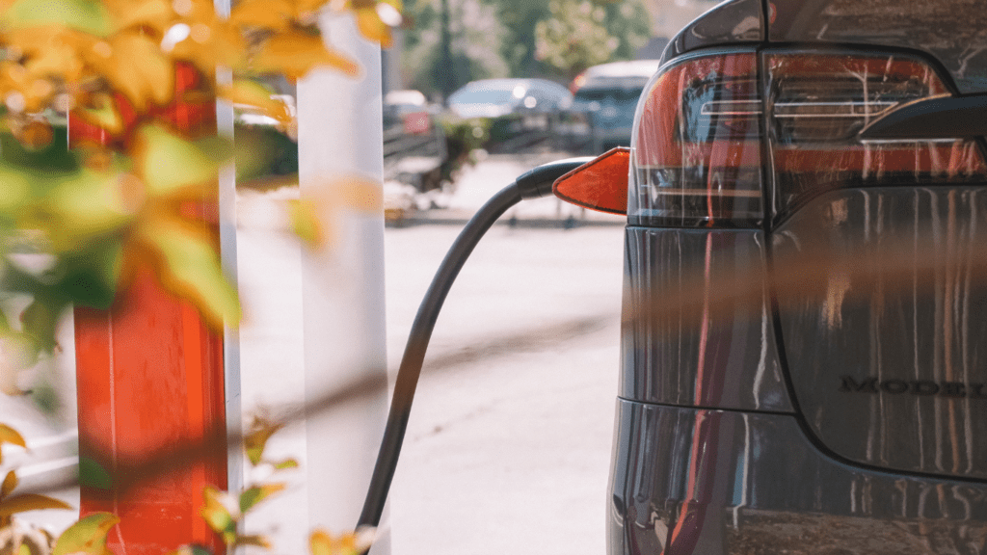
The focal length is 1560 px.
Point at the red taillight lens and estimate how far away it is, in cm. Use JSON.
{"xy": [699, 145], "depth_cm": 182.2}
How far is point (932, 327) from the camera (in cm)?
173.0
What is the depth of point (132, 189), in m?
1.17
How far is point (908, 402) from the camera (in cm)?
173.7
